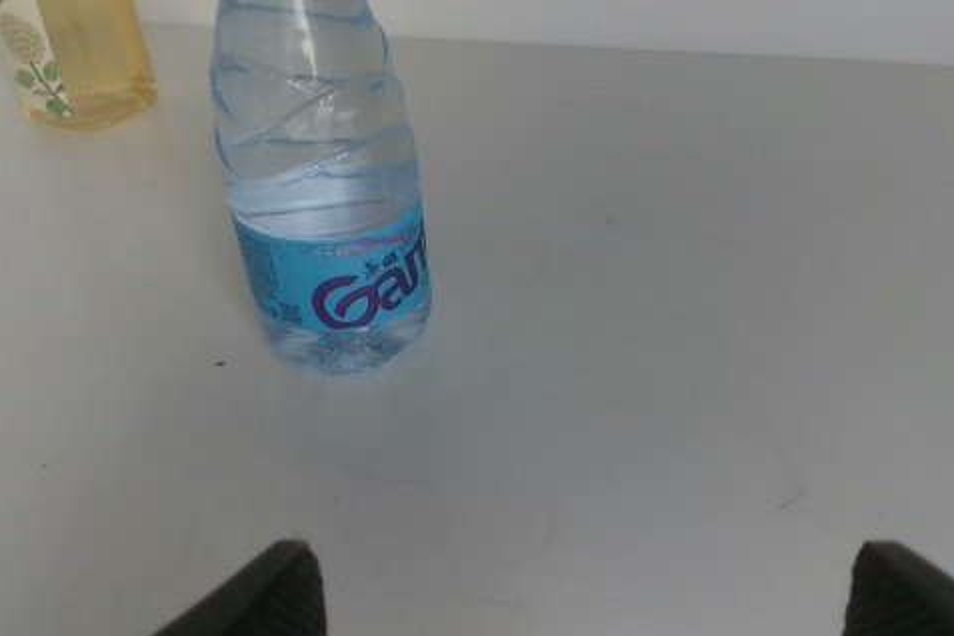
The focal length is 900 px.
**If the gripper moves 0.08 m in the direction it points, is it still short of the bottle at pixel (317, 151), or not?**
Yep.

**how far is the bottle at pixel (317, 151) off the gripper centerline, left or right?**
Left 3 in.

